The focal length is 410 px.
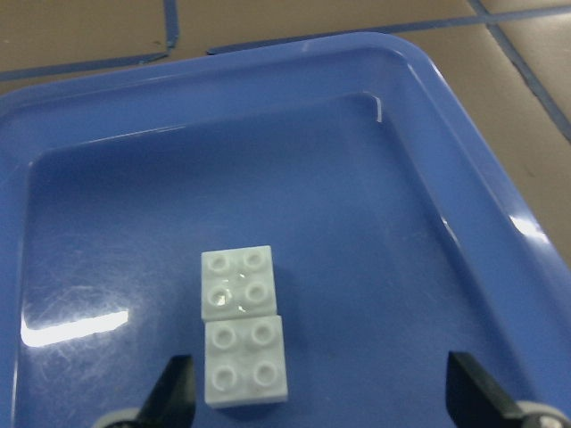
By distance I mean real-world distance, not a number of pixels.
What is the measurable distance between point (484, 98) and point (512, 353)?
0.544 ft

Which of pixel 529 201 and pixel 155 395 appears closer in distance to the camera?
pixel 155 395

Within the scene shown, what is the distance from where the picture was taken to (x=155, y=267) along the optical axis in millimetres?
207

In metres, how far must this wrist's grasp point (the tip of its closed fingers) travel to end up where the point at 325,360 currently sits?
0.026

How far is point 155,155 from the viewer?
244 mm

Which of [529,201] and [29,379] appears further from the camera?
[529,201]

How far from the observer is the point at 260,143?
25.0 centimetres

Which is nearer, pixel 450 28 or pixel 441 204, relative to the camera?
pixel 441 204

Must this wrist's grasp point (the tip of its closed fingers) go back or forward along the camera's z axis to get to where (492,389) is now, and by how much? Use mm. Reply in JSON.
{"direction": "back", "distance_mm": 41}

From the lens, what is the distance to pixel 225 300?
17.7cm

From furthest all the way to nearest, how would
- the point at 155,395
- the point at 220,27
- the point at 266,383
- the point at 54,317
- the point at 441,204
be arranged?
the point at 220,27
the point at 441,204
the point at 54,317
the point at 266,383
the point at 155,395

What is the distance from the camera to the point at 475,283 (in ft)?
0.665

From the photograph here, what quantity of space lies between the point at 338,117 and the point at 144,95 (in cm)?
11.7

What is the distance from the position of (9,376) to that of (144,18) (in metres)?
0.262

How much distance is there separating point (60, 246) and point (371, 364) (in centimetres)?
16.5

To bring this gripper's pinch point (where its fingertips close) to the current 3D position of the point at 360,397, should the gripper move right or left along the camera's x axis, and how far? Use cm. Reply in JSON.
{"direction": "right", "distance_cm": 1.9}

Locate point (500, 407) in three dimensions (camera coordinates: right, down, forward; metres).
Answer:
(0.056, 0.053, 0.110)

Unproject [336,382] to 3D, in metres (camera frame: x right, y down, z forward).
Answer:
(0.020, 0.075, 0.179)

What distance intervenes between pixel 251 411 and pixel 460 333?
0.330 feet

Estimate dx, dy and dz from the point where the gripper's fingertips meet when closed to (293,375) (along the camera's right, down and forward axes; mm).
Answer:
(-9, 12, 21)

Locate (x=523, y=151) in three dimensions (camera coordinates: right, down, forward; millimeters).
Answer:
(140, -36, 248)

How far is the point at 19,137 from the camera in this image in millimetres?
230

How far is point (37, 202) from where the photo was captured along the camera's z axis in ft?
0.740

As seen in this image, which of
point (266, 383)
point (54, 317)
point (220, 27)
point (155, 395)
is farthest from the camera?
point (220, 27)

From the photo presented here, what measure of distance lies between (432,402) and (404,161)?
13.0 cm

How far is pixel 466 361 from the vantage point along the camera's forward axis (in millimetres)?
136

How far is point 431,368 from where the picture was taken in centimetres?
18.2
